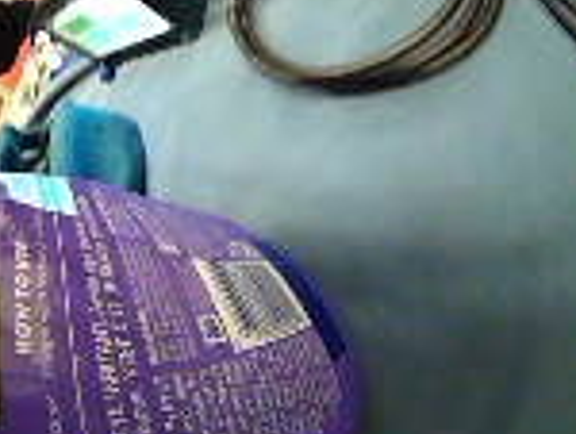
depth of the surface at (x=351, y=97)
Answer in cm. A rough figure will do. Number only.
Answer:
12
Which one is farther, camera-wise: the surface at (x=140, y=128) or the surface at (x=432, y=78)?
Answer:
surface at (x=140, y=128)
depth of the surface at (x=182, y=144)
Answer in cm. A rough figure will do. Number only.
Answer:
17
